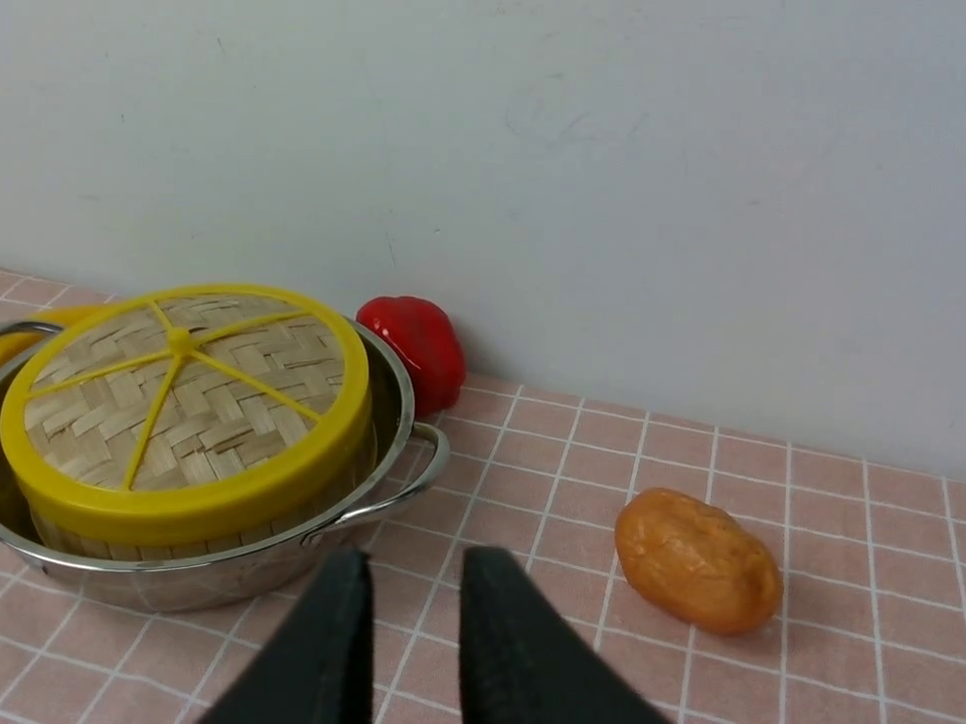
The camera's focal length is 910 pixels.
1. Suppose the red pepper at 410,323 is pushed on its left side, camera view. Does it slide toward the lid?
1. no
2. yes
1
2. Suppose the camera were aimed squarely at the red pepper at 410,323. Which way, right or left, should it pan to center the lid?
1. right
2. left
2
